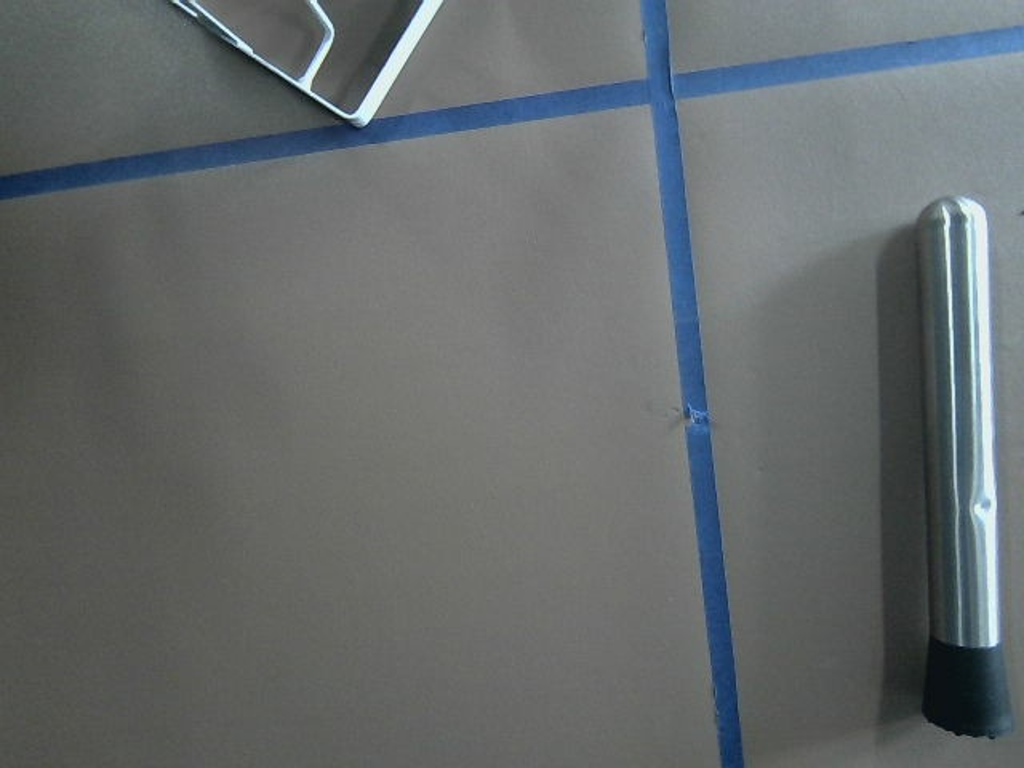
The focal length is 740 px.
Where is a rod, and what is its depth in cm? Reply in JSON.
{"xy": [962, 480], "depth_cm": 28.4}
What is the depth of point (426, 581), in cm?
32.1
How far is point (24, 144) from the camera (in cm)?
31.5
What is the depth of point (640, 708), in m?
0.32
